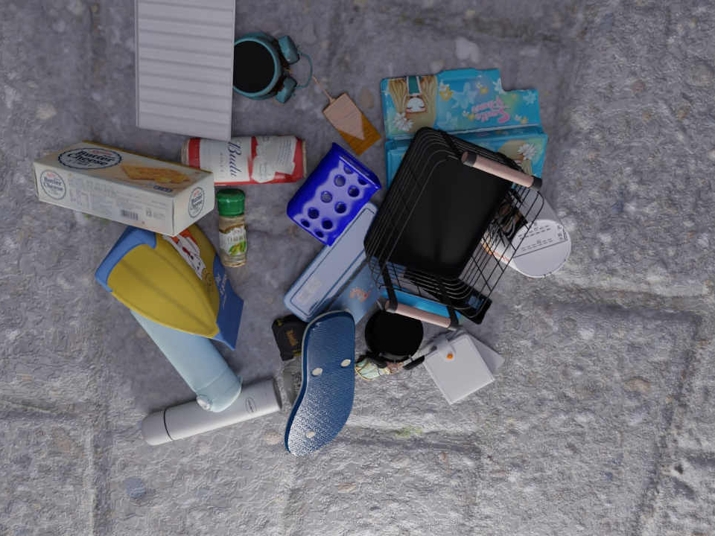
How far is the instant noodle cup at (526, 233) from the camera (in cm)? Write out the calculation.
Opposite edges: (495, 215), (568, 257)
Physical size across the view ≈ 12.3 cm
Size in pixels = sqrt((568 - 495)^2 + (257 - 215)^2) = 84 px
Focal length ≈ 680 px
Depth = focal length * physical size / size in pixels = 680 * 12.3 / 84 = 99.6 cm
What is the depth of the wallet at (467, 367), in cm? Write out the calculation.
Opposite edges: (443, 397), (502, 357)
Physical size across the view ≈ 11.6 cm
Size in pixels = sqrt((502 - 443)^2 + (397 - 357)^2) = 71 px
Depth = focal length * physical size / size in pixels = 680 * 11.6 / 71 = 111.1 cm
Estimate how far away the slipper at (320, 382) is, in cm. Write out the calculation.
Opposite edges: (339, 310), (312, 452)
Physical size across the view ≈ 22.9 cm
Size in pixels = sqrt((339 - 312)^2 + (452 - 310)^2) = 145 px
Depth = focal length * physical size / size in pixels = 680 * 22.9 / 145 = 107.4 cm
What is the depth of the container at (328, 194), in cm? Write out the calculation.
Opposite edges: (360, 161), (306, 231)
Physical size across the view ≈ 12.5 cm
Size in pixels = sqrt((360 - 306)^2 + (231 - 161)^2) = 88 px
Depth = focal length * physical size / size in pixels = 680 * 12.5 / 88 = 96.6 cm
